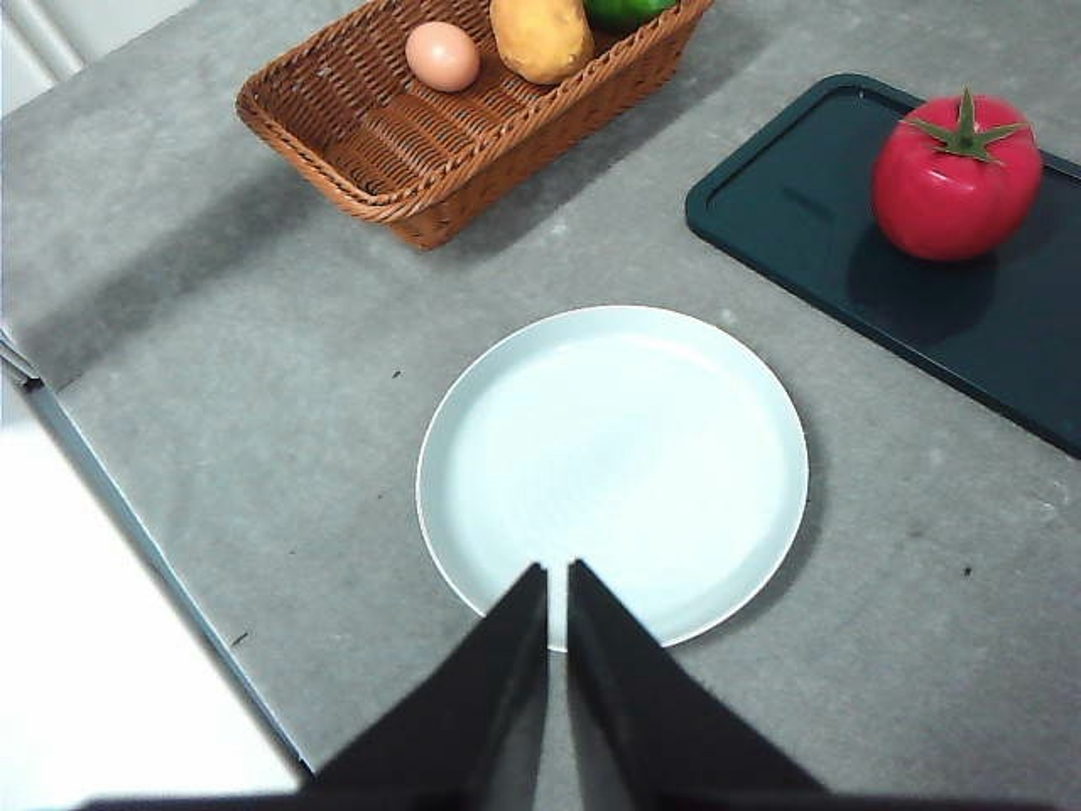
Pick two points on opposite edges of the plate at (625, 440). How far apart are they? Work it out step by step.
Actual size ≈ 18.4 cm
Opposite edges: (415, 485), (807, 467)
Apparent size = sqrt((807 - 415)^2 + (485 - 467)^2) = 392 px
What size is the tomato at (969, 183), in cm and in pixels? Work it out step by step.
Actual size ≈ 7.4 cm
Opposite edges: (886, 142), (1026, 212)
Apparent size = sqrt((1026 - 886)^2 + (212 - 142)^2) = 157 px
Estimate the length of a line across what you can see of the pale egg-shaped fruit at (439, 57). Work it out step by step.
Actual size ≈ 4.9 cm
Opposite edges: (407, 57), (478, 57)
Apparent size = 478 - 407 = 71 px
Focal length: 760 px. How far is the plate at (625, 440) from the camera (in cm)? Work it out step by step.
Depth = focal length * actual size / apparent size = 760 * 18.4 / 392 = 35.7 cm
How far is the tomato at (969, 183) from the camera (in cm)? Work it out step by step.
Depth = focal length * actual size / apparent size = 760 * 7.4 / 157 = 35.8 cm
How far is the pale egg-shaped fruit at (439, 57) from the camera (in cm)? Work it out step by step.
Depth = focal length * actual size / apparent size = 760 * 4.9 / 71 = 52.5 cm
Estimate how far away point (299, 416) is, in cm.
42.9
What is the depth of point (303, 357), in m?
0.453
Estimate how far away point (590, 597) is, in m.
0.106
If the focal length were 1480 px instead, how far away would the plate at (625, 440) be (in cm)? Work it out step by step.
Depth = focal length * actual size / apparent size = 1480 * 18.4 / 392 = 69.5 cm
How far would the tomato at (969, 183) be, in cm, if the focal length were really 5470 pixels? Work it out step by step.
Depth = focal length * actual size / apparent size = 5470 * 7.4 / 157 = 257.8 cm
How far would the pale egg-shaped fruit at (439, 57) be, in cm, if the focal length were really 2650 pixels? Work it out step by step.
Depth = focal length * actual size / apparent size = 2650 * 4.9 / 71 = 182.9 cm
